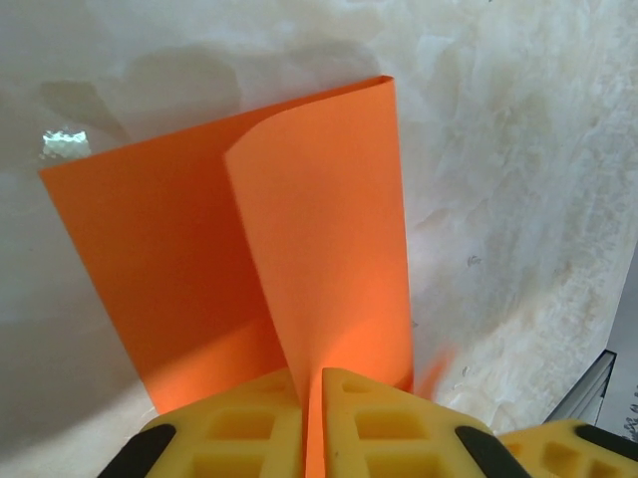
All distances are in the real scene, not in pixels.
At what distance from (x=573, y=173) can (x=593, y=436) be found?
0.197 meters

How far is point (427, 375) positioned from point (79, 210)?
0.563ft

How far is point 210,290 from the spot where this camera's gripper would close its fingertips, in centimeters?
3.5

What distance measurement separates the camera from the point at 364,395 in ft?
0.243

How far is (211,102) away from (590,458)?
14.8 centimetres

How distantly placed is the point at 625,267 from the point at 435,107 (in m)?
0.490

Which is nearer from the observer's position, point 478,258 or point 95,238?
point 95,238

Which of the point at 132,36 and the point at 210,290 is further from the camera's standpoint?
the point at 210,290

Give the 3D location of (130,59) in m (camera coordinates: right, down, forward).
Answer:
(-0.035, -0.035, 0.075)

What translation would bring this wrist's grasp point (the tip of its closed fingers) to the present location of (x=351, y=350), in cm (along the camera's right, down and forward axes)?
(1.3, 0.5, 4.8)

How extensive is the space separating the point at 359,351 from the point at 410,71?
10.0cm

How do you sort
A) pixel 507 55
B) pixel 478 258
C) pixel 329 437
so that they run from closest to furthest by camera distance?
pixel 329 437, pixel 507 55, pixel 478 258

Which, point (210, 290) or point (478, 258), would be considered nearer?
point (210, 290)

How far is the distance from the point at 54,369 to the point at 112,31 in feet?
0.223

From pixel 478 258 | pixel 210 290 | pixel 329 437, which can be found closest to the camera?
pixel 329 437

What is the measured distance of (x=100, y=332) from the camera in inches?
3.32

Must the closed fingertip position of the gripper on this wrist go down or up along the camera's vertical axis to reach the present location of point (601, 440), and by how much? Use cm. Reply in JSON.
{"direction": "down", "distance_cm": 3.0}

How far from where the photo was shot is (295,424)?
65 mm

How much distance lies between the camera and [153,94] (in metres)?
0.079

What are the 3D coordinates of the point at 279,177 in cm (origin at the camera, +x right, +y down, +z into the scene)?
(-0.9, -1.7, 10.3)

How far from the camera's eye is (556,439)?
0.421ft

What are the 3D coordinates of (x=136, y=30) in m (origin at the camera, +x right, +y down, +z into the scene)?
(-0.034, -0.041, 0.075)

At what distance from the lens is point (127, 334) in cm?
8.8

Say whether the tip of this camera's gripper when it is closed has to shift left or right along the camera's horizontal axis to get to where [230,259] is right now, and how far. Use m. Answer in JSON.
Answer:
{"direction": "left", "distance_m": 0.021}

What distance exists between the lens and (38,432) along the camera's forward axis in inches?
3.19

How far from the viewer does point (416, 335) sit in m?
0.176

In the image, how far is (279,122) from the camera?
0.099m
